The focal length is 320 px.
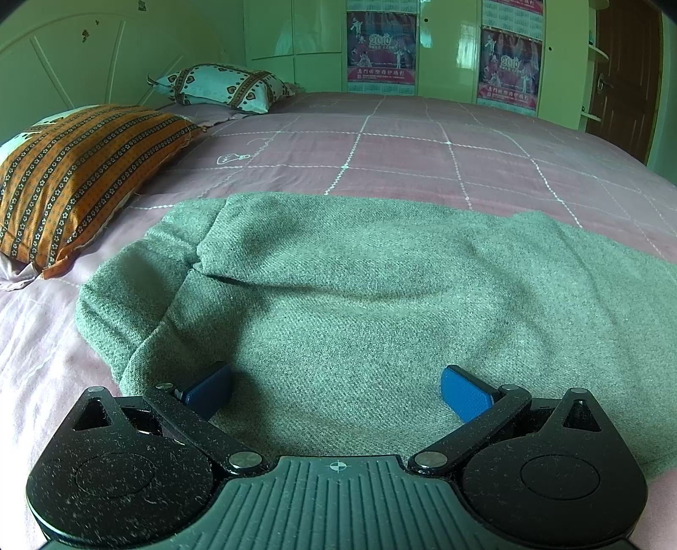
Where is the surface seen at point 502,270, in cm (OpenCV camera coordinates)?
(11.3, -1.6, 19.8)

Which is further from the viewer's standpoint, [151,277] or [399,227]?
[399,227]

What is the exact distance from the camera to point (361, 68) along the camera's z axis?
1.461m

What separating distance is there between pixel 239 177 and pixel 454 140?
0.367 m

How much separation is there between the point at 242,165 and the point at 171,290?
12.37 inches

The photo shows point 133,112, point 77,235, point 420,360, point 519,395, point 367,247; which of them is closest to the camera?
point 519,395

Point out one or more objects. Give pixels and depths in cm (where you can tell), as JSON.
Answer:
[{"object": "brown door", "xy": [626, 76]}, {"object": "orange striped pillow", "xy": [72, 178]}, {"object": "white patterned pillow", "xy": [220, 87], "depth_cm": 67.1}, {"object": "grey-green knit pants", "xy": [360, 296], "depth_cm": 17.8}]

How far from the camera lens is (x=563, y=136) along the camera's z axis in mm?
717

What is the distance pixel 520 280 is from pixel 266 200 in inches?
7.50

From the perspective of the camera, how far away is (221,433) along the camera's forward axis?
7.1cm

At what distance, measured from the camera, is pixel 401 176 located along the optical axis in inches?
14.23

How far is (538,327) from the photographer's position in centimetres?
16.5

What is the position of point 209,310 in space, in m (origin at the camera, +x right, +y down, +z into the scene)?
(-0.066, 0.008, 0.156)

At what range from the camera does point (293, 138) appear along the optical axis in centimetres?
49.0

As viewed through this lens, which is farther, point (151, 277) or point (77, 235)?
point (77, 235)

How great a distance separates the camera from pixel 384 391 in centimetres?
13.5

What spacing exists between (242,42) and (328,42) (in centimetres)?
50.8

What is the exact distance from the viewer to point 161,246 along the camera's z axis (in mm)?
179
